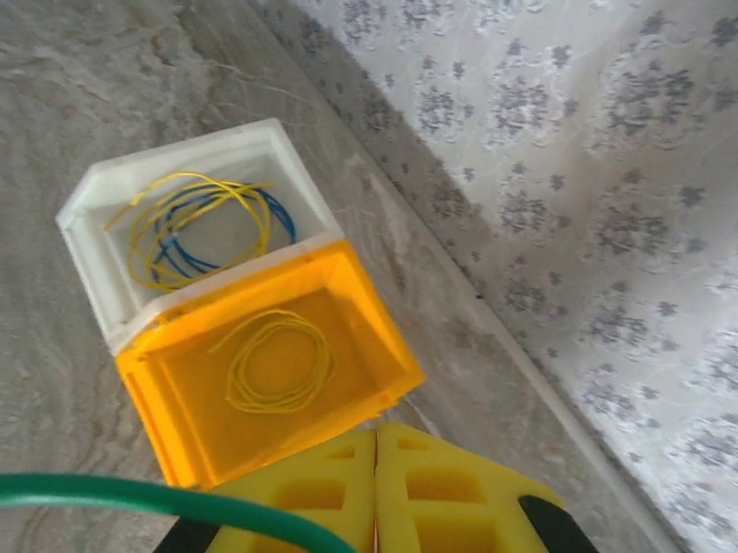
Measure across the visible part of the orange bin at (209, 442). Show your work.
Physical span ≈ 18.3 cm
Edges: (142, 419), (389, 316)
Span in pixels = √((389 − 142)² + (419 − 316)²) = 268 px
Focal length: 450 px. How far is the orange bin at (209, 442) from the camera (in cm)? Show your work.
Depth = focal length × physical span ÷ span in pixels = 450 × 18.3 ÷ 268 = 30.7 cm
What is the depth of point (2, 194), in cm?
36.7
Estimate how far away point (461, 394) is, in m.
0.40
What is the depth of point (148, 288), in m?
0.35
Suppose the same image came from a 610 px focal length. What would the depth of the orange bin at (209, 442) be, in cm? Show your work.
Depth = focal length × physical span ÷ span in pixels = 610 × 18.3 ÷ 268 = 41.7 cm
